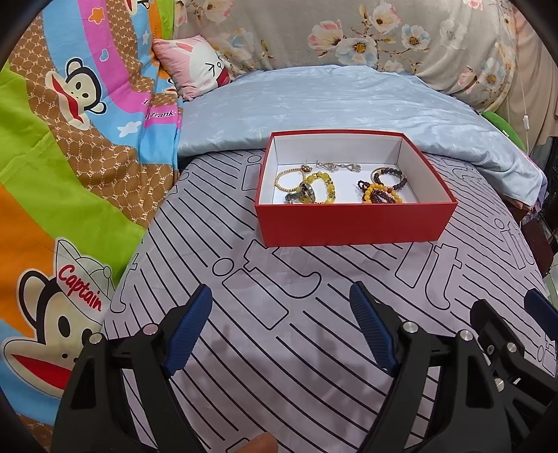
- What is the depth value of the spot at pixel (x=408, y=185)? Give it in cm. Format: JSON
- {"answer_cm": 29.8}
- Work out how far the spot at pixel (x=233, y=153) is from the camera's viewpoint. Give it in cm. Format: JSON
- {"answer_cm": 41.4}
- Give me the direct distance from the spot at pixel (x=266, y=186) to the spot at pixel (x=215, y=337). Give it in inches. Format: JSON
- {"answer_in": 7.2}
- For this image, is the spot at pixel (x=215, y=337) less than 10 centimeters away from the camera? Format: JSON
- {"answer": false}
